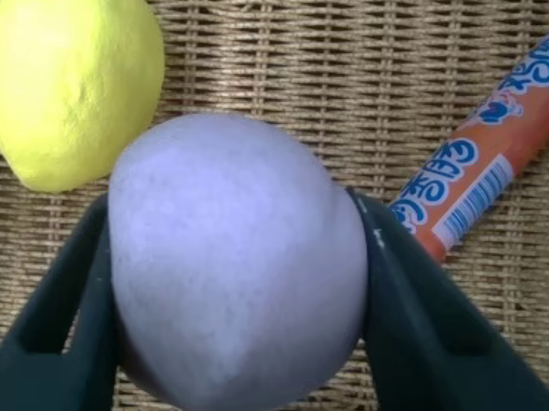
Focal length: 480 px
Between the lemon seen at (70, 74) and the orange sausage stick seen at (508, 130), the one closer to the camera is the lemon.
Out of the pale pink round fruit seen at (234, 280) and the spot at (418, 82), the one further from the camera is the spot at (418, 82).
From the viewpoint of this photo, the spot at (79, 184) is 7 inches away.
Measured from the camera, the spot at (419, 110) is 9 inches away.
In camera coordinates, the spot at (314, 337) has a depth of 4 inches.
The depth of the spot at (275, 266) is 4 inches.
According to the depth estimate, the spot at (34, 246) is 8 inches from the camera.
